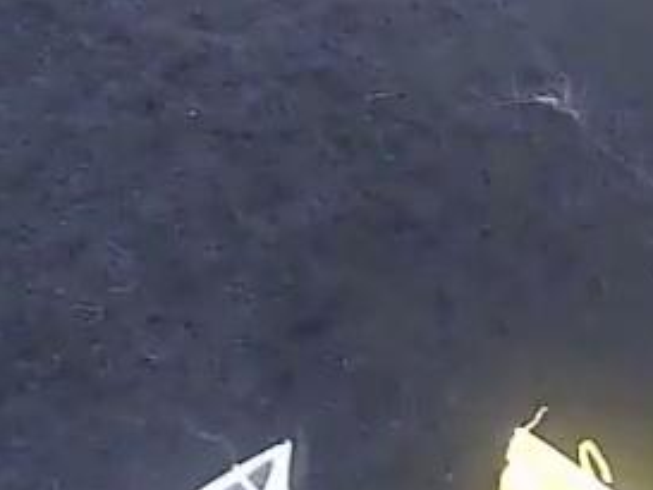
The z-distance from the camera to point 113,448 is eighteen centimetres.
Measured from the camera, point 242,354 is twenty centimetres away.
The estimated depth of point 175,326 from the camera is twenty centimetres.
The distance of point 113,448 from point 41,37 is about eight centimetres.
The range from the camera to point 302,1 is twenty-five centimetres.
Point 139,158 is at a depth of twenty-one centimetres.
